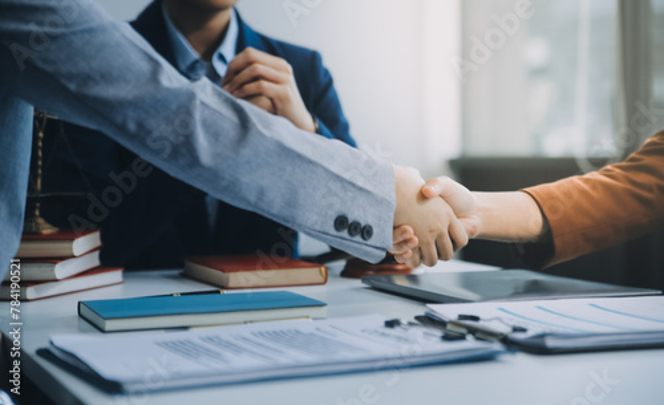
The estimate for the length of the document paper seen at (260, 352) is 306 millimetres.
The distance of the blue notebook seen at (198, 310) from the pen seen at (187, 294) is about 98 millimetres.
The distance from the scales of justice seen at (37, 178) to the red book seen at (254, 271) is 267 millimetres.
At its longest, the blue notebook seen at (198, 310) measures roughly 197 millimetres.
